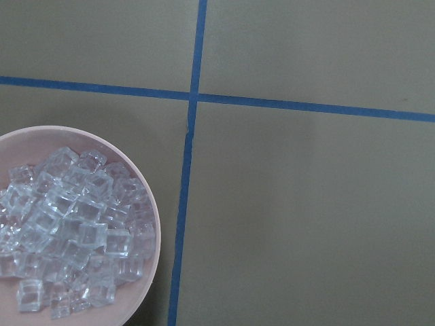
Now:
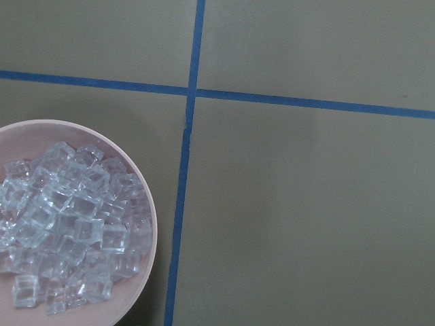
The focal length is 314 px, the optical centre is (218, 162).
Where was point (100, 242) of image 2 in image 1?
[104, 247]
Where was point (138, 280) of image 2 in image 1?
[142, 284]
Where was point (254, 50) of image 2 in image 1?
[255, 55]
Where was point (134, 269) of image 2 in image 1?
[138, 273]
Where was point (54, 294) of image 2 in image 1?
[58, 298]
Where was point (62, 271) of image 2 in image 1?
[67, 275]
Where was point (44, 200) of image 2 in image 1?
[48, 205]
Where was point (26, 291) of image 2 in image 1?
[31, 295]
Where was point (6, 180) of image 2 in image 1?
[10, 186]
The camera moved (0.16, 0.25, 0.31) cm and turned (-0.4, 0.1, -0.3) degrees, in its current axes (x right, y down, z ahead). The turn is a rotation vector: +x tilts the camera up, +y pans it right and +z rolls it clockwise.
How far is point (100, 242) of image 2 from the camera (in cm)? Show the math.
In image 1: (104, 247)
Lens distortion: small
With the camera's turn undone = (104, 247) rotated by (0.4, -0.1, 0.3) degrees = (103, 244)
Shift in x = 103 - 100 = 3 px, too small to triangulate
Depth ≈ 31.5 cm
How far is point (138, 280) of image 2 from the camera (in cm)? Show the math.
In image 1: (142, 284)
Lens distortion: small
With the camera's turn undone = (142, 284) rotated by (0.4, -0.1, 0.3) degrees = (141, 281)
Shift in x = 141 - 138 = 3 px, too small to triangulate
Depth ≈ 30.0 cm
